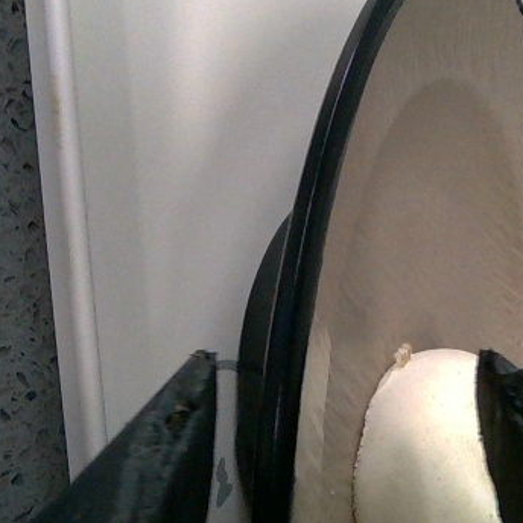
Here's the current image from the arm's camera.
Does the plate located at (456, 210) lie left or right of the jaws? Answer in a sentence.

In this image, the plate located at (456, 210) sits on the gripper's right.

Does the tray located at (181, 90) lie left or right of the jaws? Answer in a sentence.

In this image, the tray located at (181, 90) sits on the gripper's left.

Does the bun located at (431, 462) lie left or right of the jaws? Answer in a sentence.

In this image, the bun located at (431, 462) sits on the gripper's right.

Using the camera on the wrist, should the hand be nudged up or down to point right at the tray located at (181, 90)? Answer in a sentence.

The gripper, to aim squarely at the tray located at (181, 90), must move in the image up.

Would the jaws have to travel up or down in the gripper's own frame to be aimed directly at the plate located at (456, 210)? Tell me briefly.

Move the gripper down.

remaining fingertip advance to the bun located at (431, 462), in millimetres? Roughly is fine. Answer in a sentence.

The remaining forward travel before the fingers are even with the bun located at (431, 462) is 15 millimeters.

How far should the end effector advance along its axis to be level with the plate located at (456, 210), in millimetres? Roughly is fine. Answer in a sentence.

In the pointing direction, the distance still to close between the jaws and the plate located at (456, 210) is 102 millimeters.

